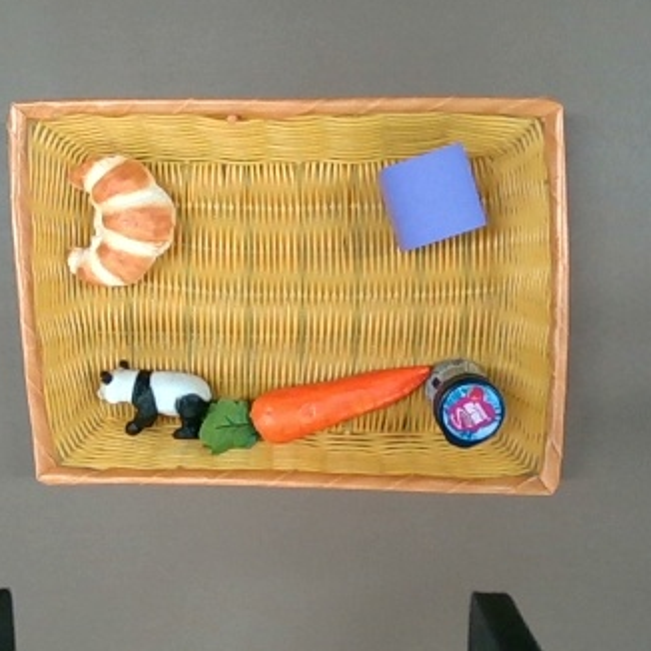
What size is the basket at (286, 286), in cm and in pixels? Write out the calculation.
Real size ~ 39.6 cm
Edges: (18, 295), (566, 295)
Size in pixels = 566 - 18 = 548 px
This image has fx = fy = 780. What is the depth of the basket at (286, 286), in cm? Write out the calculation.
Depth = focal length * real size / size in pixels = 780 * 39.6 / 548 = 56.4 cm
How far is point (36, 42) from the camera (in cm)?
60.8
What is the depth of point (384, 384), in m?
0.604
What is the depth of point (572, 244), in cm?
60.6
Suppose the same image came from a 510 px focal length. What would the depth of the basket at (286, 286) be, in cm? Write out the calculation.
Depth = focal length * real size / size in pixels = 510 * 39.6 / 548 = 36.9 cm
